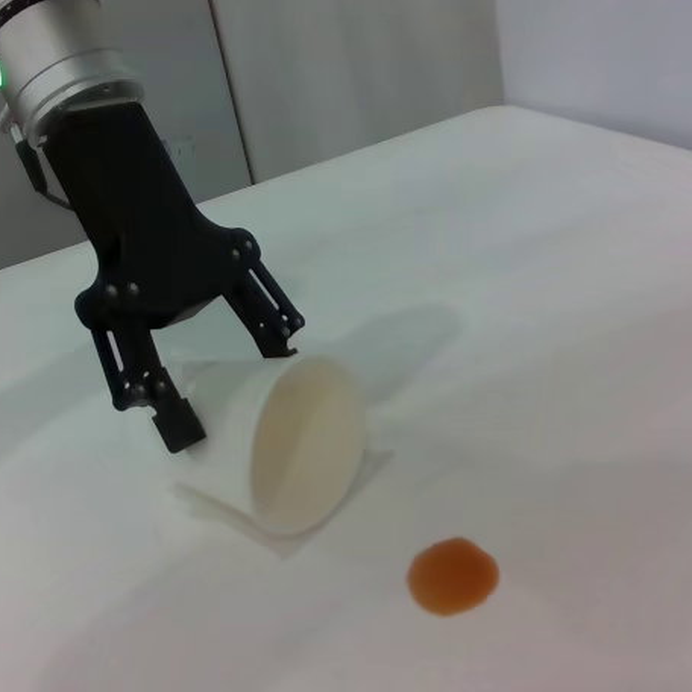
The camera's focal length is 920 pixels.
A gripper closing on the small round orange-brown stain needs an opening of about 3.4 centimetres.
From the viewpoint of this photo, the white table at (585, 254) is 54.5 centimetres away.
The small round orange-brown stain has a depth from the camera of 33.9 centimetres.
